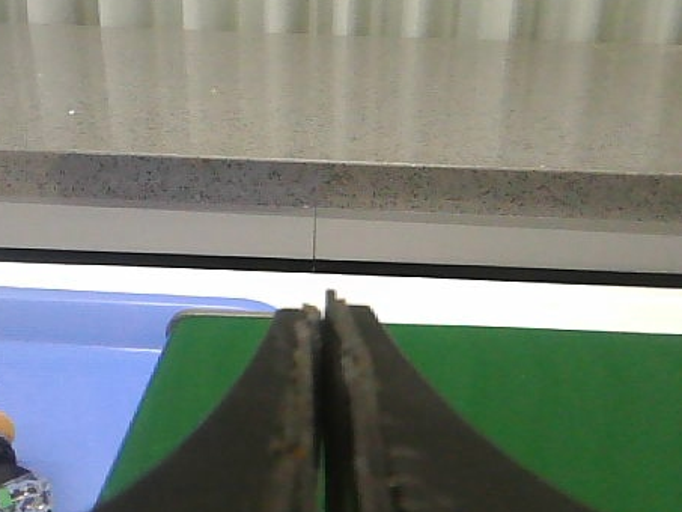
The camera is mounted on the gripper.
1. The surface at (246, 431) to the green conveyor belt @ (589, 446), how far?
27.2 cm
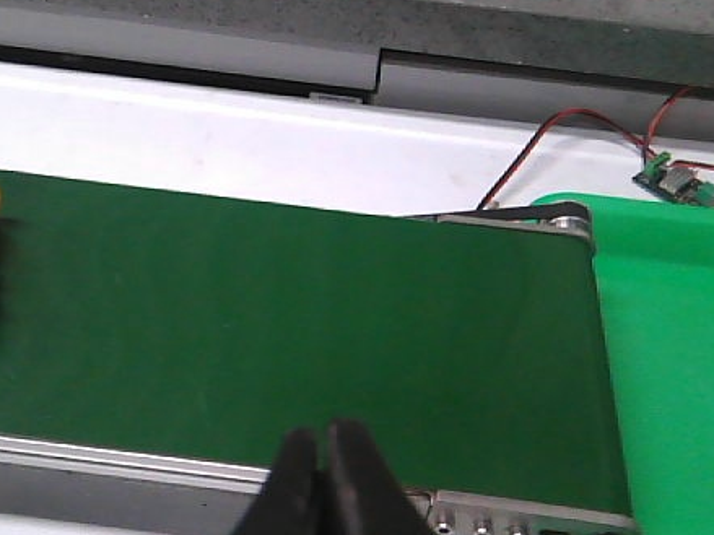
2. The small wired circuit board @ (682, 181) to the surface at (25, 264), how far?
40.4 cm
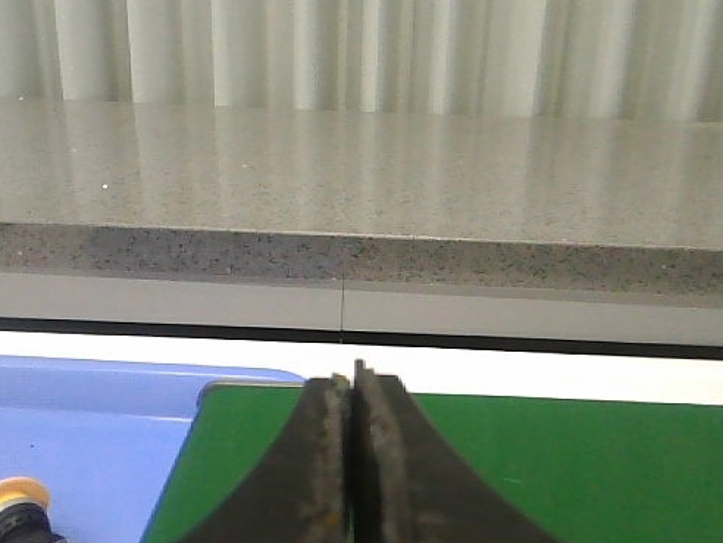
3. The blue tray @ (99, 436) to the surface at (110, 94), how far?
77.6 cm
